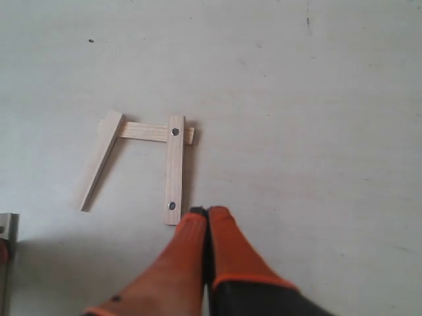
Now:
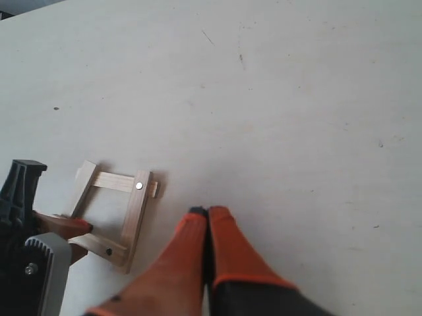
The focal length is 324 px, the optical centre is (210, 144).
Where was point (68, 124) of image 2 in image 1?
[100, 61]
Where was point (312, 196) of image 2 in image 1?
[365, 186]
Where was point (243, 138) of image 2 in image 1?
[296, 110]
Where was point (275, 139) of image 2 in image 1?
[333, 118]
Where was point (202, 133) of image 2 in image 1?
[249, 96]
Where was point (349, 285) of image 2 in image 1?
[392, 287]
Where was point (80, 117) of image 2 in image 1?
[115, 56]
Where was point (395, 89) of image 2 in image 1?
out of view
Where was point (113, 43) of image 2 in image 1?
out of view
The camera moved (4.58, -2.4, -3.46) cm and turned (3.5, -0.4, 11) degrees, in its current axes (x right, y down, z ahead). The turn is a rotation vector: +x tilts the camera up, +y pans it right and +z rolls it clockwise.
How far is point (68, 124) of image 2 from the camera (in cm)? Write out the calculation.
Same point in image 1: (100, 61)
Lens distortion: small
With the camera's turn undone = (100, 61) rotated by (-3.5, 0.4, -11) degrees = (92, 104)
Shift in x = 92 - 68 = 24 px
Pixels from centre = 92 - 210 = -118 px
Depth = (focal length · move right - pixels from centre · move ahead) / shift = (324 · 4.58 - (-118) · (-3.46)) / 24 = (1483.92 - 408.28) / 24 = 1075.64 / 24 = 44.8 cm
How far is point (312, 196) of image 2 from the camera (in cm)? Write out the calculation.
Same point in image 1: (365, 186)
Lens distortion: small
With the camera's turn undone = (365, 186) rotated by (-3.5, 0.4, -11) degrees = (376, 175)
Shift in x = 376 - 312 = 64 px
Pixels from centre = 376 - 210 = 166 px
Depth = (focal length · move right - pixels from centre · move ahead) / shift = (324 · 4.58 - 166 · (-3.46)) / 64 = (1483.92 - (-574.36)) / 64 = 2058.28 / 64 = 32.2 cm
